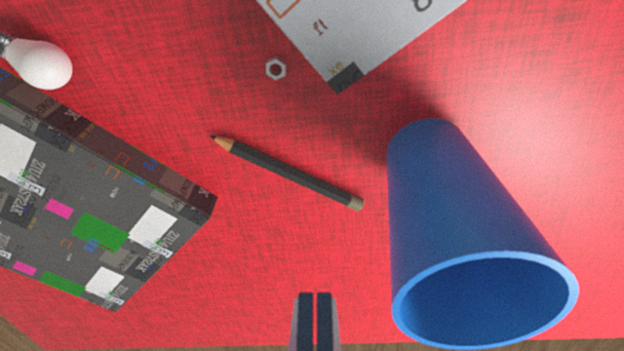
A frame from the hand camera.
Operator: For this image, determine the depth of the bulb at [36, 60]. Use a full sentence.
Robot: From the look of it, the bulb at [36, 60] is 16.7 centimetres from the camera.
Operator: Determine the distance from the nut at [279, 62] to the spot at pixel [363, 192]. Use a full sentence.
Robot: The vector from the nut at [279, 62] to the spot at pixel [363, 192] has a length of 10.2 centimetres.
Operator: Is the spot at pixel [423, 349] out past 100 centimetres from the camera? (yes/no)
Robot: Yes.
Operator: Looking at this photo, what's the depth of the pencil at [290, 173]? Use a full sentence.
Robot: The camera sees the pencil at [290, 173] at a depth of 21.8 centimetres.
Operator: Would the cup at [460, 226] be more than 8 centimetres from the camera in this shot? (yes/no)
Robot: Yes.
